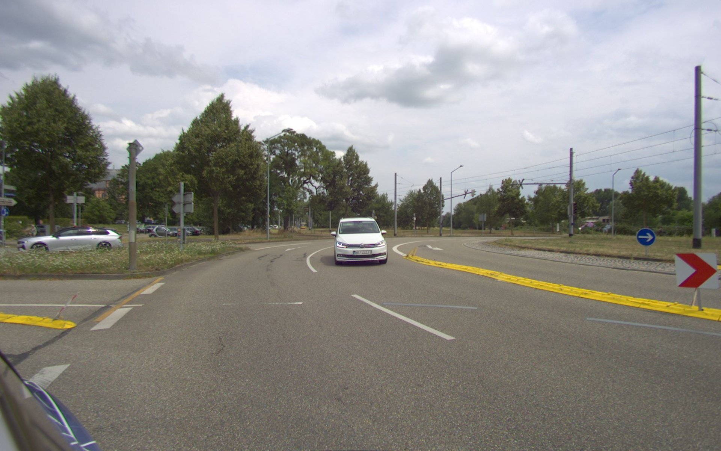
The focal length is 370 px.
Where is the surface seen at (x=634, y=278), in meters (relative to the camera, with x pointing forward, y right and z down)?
(9.85, 7.35, 1.39)

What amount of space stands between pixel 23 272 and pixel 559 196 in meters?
68.3

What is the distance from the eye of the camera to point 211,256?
17452mm

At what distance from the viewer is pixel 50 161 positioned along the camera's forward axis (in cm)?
2808

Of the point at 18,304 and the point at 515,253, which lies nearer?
the point at 18,304

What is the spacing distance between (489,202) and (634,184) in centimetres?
2159

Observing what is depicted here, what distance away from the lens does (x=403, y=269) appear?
41.5ft

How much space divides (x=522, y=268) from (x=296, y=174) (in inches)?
1597

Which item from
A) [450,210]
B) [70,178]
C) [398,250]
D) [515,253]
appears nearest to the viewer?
[515,253]

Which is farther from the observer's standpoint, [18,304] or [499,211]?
[499,211]

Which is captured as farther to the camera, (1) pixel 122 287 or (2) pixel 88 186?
(2) pixel 88 186

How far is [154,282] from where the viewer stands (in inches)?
419

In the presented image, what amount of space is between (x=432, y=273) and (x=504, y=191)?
2138 inches

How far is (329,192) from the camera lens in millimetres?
46268

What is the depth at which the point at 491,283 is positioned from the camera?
9424 millimetres

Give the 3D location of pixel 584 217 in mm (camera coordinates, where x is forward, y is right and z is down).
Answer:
(61148, 37450, -1008)

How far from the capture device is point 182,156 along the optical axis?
30668 millimetres

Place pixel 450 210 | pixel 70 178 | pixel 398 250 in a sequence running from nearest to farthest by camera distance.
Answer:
pixel 398 250
pixel 70 178
pixel 450 210

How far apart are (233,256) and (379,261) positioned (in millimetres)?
9952

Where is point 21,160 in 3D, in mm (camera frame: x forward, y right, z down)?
(26633, -23688, -4422)

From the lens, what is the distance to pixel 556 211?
203 feet

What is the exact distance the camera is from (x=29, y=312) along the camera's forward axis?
6.89 meters

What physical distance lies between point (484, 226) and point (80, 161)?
62.9 metres
